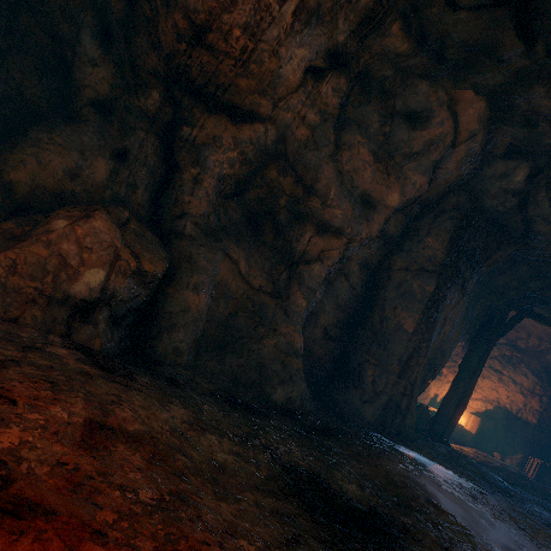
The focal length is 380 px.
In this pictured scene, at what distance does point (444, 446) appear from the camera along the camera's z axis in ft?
28.6

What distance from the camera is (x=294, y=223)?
6119 millimetres

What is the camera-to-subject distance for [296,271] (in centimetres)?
594

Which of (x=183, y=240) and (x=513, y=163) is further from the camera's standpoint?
(x=513, y=163)

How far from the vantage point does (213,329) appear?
534 centimetres

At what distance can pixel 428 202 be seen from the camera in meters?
7.57

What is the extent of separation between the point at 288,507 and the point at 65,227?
115 inches

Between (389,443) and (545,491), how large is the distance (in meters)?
7.70

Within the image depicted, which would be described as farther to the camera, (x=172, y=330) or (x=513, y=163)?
(x=513, y=163)

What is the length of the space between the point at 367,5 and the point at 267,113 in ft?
4.94

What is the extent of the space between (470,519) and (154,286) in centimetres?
396

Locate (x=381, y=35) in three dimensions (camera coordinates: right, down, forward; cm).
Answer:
(122, -279, 495)

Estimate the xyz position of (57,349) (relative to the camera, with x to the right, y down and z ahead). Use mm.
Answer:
(-1663, 565, 2739)

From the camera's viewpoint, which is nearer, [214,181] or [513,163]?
[214,181]

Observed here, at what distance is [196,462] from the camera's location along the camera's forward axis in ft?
7.47

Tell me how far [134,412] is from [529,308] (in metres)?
11.6

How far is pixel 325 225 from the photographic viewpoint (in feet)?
19.7

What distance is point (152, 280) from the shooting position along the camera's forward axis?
159 inches

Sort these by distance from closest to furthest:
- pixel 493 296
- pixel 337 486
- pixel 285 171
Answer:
1. pixel 337 486
2. pixel 285 171
3. pixel 493 296

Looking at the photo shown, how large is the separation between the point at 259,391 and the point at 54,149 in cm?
400

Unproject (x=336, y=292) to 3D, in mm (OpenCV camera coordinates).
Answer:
(1114, 364, 7431)

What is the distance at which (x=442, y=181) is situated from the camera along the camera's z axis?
22.6 ft

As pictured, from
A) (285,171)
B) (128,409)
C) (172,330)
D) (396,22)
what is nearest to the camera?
(128,409)
